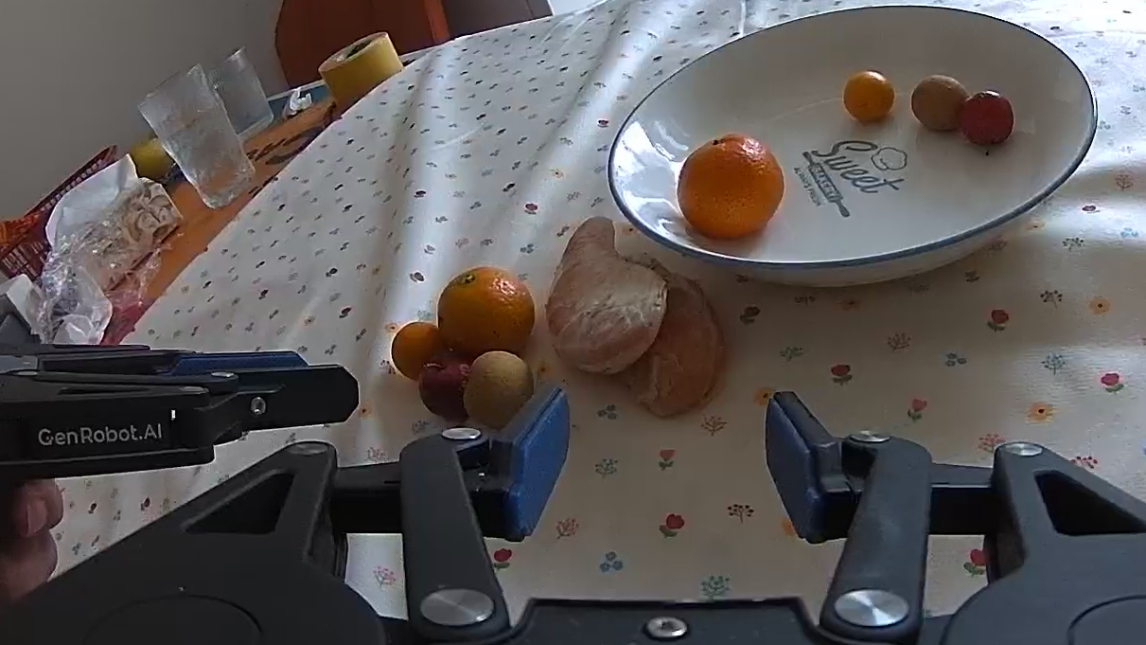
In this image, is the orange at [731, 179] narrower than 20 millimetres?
no
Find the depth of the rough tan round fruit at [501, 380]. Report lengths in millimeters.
roughly 243 millimetres
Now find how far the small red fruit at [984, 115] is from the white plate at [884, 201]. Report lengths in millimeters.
roughly 60 millimetres
